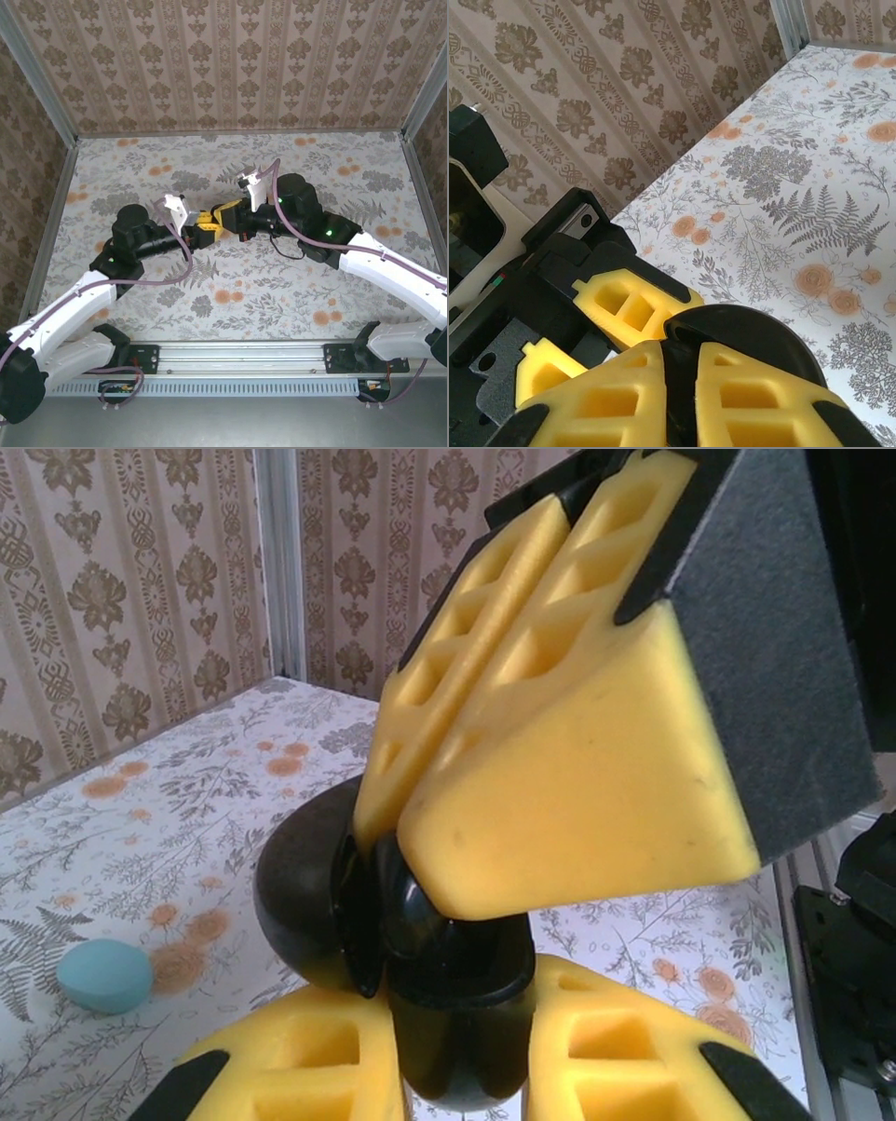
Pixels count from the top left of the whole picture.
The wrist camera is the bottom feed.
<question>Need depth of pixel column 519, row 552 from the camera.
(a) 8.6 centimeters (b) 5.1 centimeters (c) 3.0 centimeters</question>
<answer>(a) 8.6 centimeters</answer>
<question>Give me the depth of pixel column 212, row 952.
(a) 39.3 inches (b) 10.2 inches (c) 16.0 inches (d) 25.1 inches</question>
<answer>(c) 16.0 inches</answer>
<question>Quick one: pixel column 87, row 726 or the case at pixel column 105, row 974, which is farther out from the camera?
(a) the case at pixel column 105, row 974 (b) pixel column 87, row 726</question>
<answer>(b) pixel column 87, row 726</answer>
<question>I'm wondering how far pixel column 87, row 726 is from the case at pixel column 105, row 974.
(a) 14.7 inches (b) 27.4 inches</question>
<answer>(a) 14.7 inches</answer>
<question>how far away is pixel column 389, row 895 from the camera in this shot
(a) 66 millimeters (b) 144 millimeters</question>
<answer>(a) 66 millimeters</answer>
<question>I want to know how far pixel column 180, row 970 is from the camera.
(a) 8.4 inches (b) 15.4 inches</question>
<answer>(b) 15.4 inches</answer>
